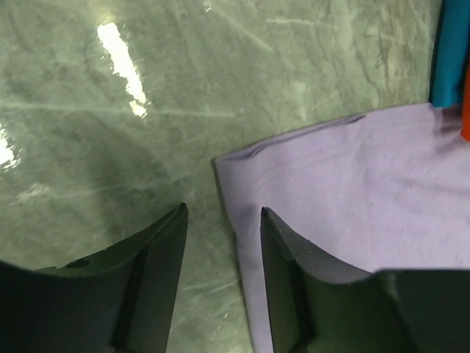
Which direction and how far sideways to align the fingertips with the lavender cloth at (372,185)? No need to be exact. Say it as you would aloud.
Right: eleven centimetres.
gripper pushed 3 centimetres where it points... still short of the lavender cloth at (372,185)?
Yes.
